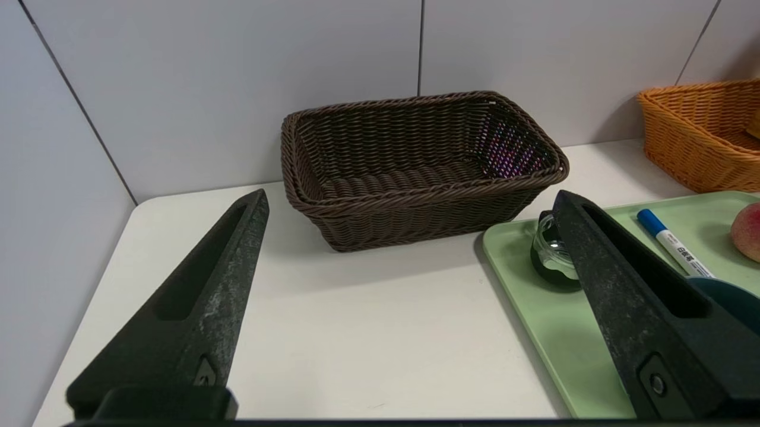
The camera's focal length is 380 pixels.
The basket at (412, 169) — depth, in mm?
Maybe 548 mm.

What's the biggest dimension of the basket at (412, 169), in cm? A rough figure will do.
Roughly 29 cm.

